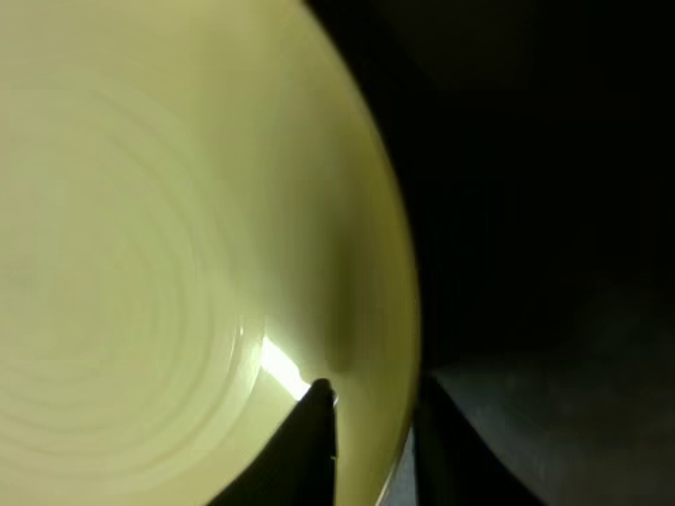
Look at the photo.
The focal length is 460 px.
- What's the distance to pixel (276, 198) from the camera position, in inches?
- 4.1 in from the camera.
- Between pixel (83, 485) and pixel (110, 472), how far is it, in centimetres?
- Looks like 0.9 cm.
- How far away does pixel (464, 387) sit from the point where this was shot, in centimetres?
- Depth: 10.6 cm.
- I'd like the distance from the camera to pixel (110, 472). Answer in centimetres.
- 12.5 cm.
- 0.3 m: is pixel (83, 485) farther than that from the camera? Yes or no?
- No
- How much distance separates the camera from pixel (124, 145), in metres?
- It's roughly 0.108 m from the lens.
